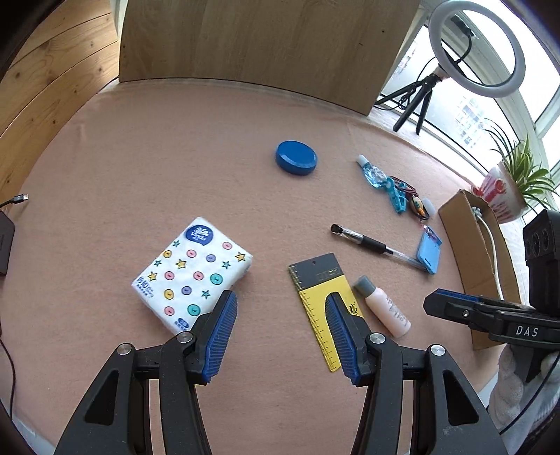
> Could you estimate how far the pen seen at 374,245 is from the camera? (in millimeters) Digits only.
213
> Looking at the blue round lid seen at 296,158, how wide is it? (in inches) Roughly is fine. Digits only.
2
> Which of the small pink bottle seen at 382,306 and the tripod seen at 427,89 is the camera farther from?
tripod
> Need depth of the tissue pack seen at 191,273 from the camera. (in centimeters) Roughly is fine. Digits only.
13
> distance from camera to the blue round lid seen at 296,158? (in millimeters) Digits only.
234
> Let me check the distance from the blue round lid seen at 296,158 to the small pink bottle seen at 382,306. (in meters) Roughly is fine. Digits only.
0.18
